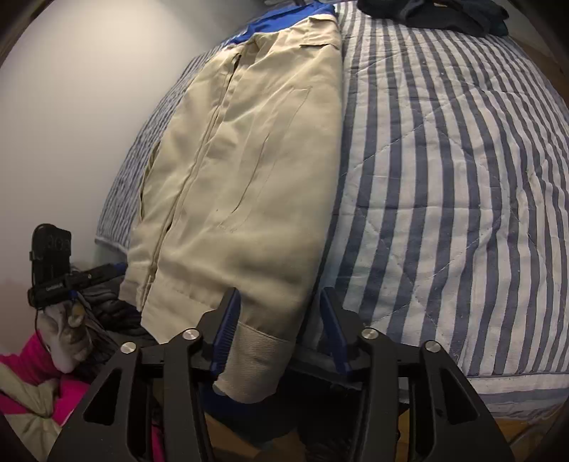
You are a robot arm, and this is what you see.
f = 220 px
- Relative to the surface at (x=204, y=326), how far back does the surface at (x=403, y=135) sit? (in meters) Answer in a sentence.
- The additional distance from the camera to the surface at (x=403, y=135), beyond the surface at (x=204, y=326), is 0.050 m.
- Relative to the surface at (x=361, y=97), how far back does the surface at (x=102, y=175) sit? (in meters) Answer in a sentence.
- The additional distance from the camera to the surface at (x=102, y=175), beyond the surface at (x=361, y=97), is 0.332 m.
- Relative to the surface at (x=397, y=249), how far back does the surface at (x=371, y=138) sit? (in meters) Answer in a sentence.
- The additional distance from the camera to the surface at (x=371, y=138), beyond the surface at (x=397, y=249), is 0.025 m.
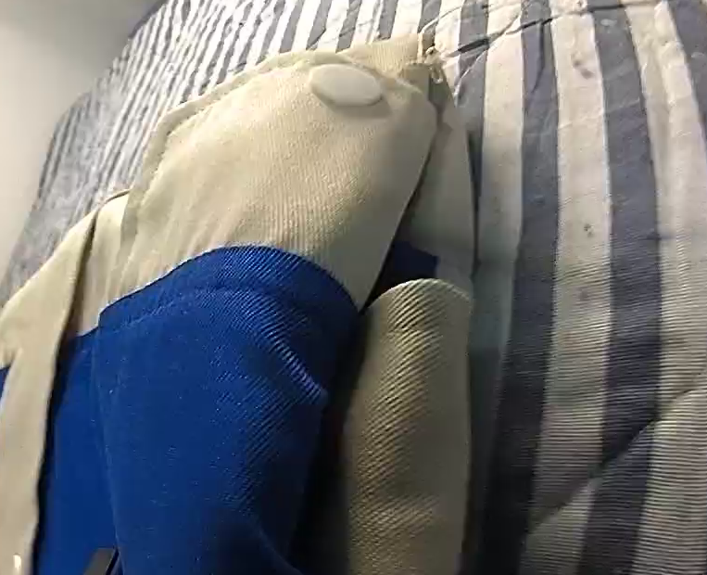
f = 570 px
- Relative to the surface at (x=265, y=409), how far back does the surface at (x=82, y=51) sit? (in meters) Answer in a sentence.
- The additional distance from the camera to the surface at (x=82, y=51), beyond the surface at (x=265, y=409), is 0.670 m.
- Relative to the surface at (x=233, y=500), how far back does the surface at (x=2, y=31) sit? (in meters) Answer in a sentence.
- The additional distance from the camera to the surface at (x=2, y=31), beyond the surface at (x=233, y=500), is 0.593 m.
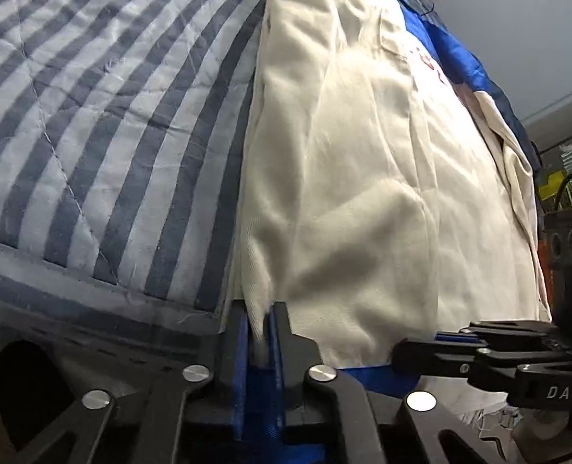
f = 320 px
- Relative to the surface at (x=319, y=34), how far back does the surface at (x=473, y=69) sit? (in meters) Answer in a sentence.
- The additional distance from the camera to the surface at (x=473, y=69), beyond the surface at (x=319, y=34), is 0.321 m.
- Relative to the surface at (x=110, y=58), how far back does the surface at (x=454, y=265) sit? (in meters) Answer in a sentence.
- The additional distance from the camera to the surface at (x=454, y=265), beyond the surface at (x=110, y=58), is 0.159 m.
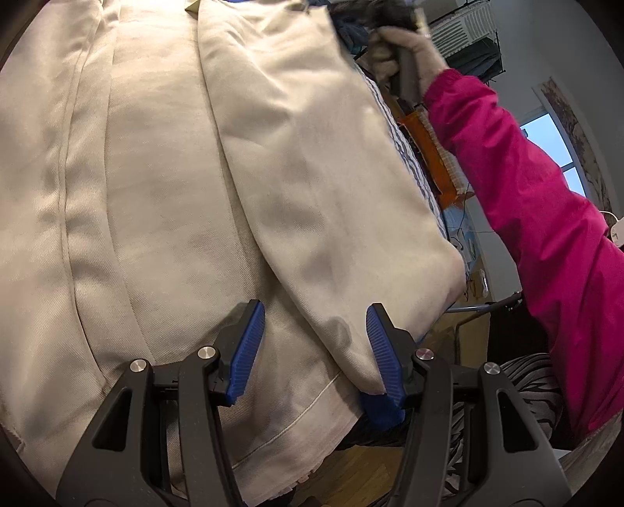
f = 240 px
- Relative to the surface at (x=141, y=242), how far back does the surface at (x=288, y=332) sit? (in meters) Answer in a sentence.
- The additional distance from the camera to the surface at (x=288, y=332), beyond the surface at (x=141, y=242), is 0.040 m.
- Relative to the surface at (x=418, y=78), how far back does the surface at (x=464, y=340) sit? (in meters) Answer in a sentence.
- The additional distance from the camera to the surface at (x=464, y=340), beyond the surface at (x=418, y=78), is 0.995 m.
